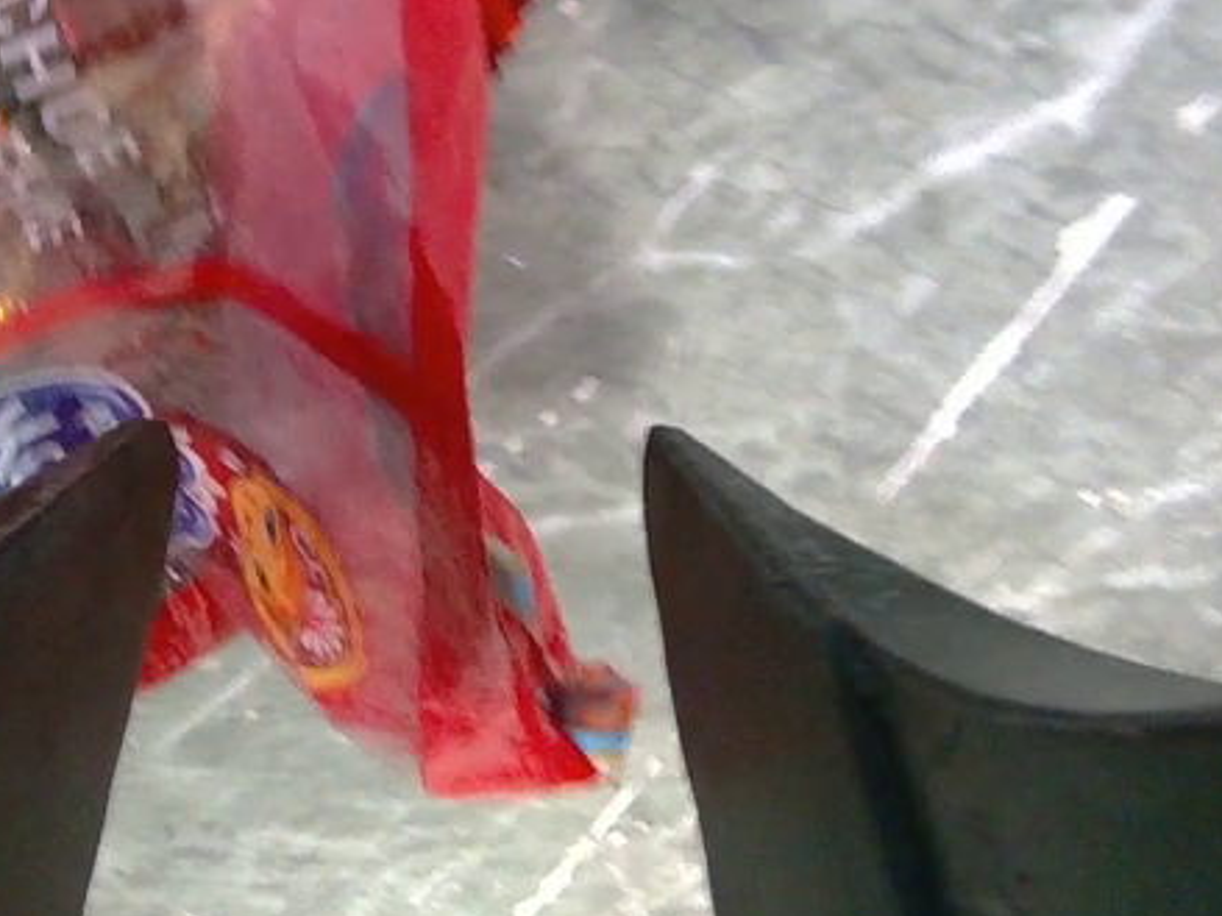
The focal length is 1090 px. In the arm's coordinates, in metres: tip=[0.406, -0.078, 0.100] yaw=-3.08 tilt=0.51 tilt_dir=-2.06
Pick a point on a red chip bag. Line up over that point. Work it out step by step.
Red chip bag: pixel (43, 4)
Where the gripper would land: (459, 453)
Error right in the picture ~ -0.044 m
Error up in the picture ~ 0.061 m
Picture right, in the arm's axes = (cos(yaw), sin(yaw)) = (cos(-3.08), sin(-3.08)) = (-0.998, -0.062)
Picture up, in the arm's axes = (-sin(yaw), cos(yaw)) = (0.062, -0.998)
Move = error right * picture right + error up * picture up = -0.044 * (-0.998, -0.062) + 0.061 * (0.062, -0.998) = (0.048, -0.058) m
Target = tip + move = (0.406, -0.078) + (0.048, -0.058) = (0.454, -0.136) m
Length of the move = sqrt(0.048**2 + (-0.058)**2) = 0.075 m
Already lined up (within 0.02 m)? 0.075 >= 0.02, so no
